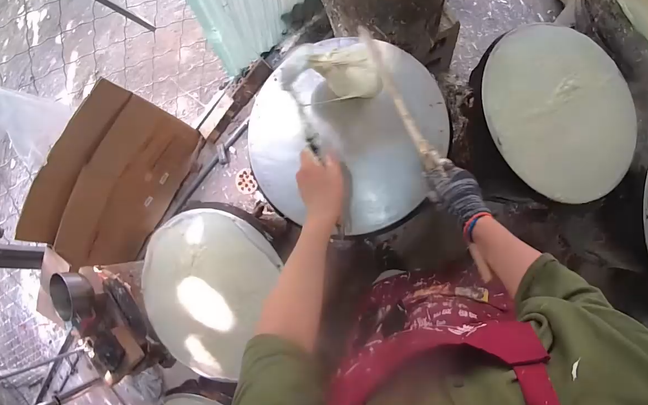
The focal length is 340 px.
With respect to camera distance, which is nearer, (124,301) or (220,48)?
(124,301)

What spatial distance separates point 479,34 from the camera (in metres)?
1.349

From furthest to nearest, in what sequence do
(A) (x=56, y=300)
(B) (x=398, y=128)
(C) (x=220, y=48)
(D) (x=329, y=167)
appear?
1. (C) (x=220, y=48)
2. (A) (x=56, y=300)
3. (B) (x=398, y=128)
4. (D) (x=329, y=167)

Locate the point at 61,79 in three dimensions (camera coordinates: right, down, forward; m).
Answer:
(-2.115, -0.925, 1.991)

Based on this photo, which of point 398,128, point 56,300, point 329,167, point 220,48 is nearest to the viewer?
point 329,167

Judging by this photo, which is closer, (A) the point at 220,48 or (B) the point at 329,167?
(B) the point at 329,167

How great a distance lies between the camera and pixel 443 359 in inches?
10.35

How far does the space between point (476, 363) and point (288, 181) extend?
476mm

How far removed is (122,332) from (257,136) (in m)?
0.655

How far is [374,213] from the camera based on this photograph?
0.630 meters

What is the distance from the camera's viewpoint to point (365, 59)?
612 millimetres

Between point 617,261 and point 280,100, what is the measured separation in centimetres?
102.3

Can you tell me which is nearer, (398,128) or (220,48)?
(398,128)

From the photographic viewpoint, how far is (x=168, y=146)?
1425 millimetres

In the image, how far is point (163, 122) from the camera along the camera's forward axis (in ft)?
4.193

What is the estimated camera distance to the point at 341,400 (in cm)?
28.8

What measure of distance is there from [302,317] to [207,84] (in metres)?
1.579

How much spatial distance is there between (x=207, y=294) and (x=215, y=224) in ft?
0.497

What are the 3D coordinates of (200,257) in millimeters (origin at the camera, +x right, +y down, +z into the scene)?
(-260, 117, 682)

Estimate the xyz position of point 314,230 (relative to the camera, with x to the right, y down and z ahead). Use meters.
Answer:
(-0.014, 0.040, 0.494)

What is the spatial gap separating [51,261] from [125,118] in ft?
2.311

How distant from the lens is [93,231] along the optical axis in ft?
4.470

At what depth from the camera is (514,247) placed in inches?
16.10
